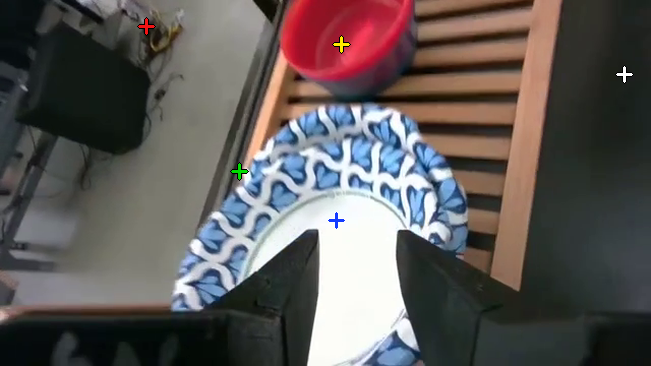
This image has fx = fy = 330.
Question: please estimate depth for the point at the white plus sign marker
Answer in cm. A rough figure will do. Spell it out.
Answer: Twenty-one centimetres.

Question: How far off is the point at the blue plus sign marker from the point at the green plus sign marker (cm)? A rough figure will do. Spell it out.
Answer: Fourteen centimetres.

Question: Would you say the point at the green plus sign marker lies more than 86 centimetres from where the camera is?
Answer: No.

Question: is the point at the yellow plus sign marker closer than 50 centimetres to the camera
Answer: Yes.

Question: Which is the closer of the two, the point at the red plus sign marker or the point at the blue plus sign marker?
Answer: The point at the blue plus sign marker.

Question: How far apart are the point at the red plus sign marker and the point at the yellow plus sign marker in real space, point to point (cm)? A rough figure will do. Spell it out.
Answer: Two hundred ninety-two centimetres.

